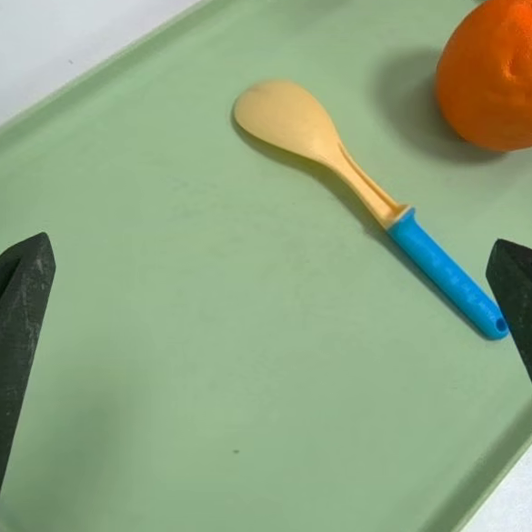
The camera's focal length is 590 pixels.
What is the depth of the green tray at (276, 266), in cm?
27.8
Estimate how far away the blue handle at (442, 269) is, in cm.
28.0
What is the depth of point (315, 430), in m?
0.261
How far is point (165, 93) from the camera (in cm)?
30.3
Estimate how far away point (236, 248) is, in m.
0.282
